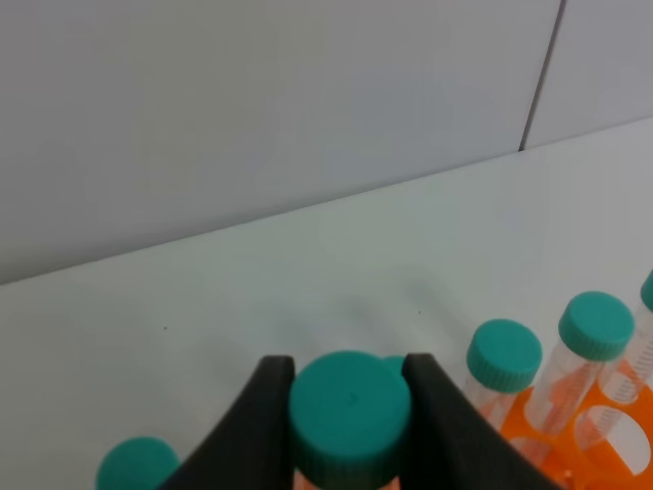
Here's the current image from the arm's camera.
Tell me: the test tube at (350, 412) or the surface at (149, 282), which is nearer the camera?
test tube at (350, 412)
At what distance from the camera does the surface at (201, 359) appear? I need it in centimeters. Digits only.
33
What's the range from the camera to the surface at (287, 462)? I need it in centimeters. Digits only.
11
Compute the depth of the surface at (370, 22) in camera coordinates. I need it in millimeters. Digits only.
348
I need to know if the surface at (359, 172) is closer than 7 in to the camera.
Nope.
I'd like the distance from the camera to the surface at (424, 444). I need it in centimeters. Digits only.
10
